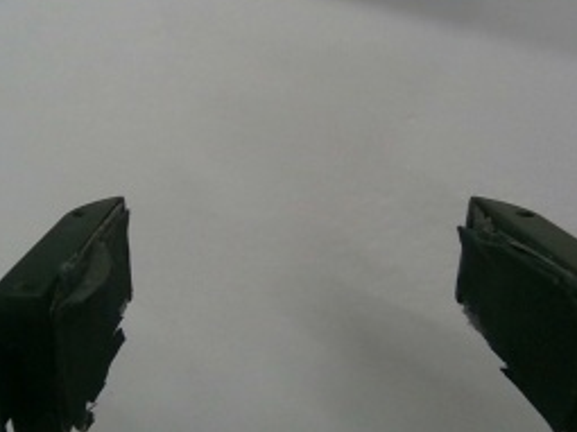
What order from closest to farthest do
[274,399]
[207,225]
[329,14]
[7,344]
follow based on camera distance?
[7,344] → [274,399] → [207,225] → [329,14]

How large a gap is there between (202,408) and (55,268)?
80mm

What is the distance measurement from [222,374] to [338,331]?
34mm

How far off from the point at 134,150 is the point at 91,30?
67 mm

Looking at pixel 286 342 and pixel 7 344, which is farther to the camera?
pixel 286 342

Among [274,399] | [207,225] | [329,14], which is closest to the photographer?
[274,399]

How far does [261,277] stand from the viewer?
148mm

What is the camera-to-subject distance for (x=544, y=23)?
17.7 centimetres

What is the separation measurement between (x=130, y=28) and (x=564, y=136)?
0.165 meters

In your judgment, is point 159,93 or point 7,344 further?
point 159,93

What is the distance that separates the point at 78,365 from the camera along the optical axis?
0.071 m

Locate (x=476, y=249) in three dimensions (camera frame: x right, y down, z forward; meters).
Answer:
(0.035, 0.006, 0.095)

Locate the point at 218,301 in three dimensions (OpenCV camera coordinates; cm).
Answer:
(-2.1, 2.6, 14.6)

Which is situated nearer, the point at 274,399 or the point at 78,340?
the point at 78,340

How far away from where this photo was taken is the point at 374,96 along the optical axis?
171mm

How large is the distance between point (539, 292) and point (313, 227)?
8.2 cm

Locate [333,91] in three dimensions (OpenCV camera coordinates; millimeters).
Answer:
(16, -44, 174)

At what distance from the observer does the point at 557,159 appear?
0.511ft

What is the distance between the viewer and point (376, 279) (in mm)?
145

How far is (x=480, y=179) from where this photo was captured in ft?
0.510

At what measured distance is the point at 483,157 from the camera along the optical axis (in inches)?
6.23

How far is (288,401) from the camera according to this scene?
0.439 ft

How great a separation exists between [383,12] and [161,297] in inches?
5.19
